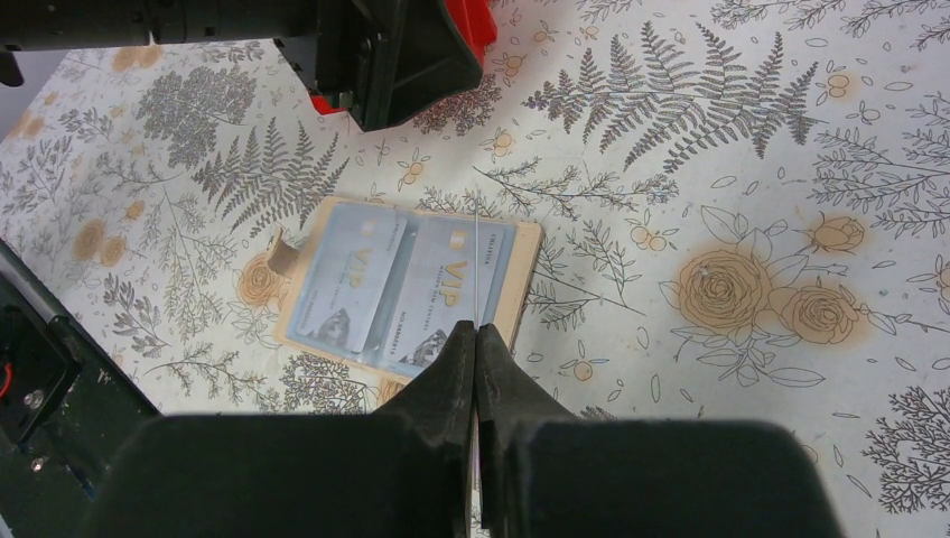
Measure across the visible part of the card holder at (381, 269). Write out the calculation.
True size ≈ 10.2 cm
Edges: (387, 377), (409, 209)
Apparent size = √((409 − 387)² + (377 − 209)²) = 169 px
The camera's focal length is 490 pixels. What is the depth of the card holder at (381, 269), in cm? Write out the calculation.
Depth = focal length × true size ÷ apparent size = 490 × 10.2 ÷ 169 = 29.6 cm
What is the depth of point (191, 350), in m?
0.34
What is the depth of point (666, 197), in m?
0.26
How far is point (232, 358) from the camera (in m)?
0.33
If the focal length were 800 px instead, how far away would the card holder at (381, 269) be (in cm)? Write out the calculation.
Depth = focal length × true size ÷ apparent size = 800 × 10.2 ÷ 169 = 48.3 cm
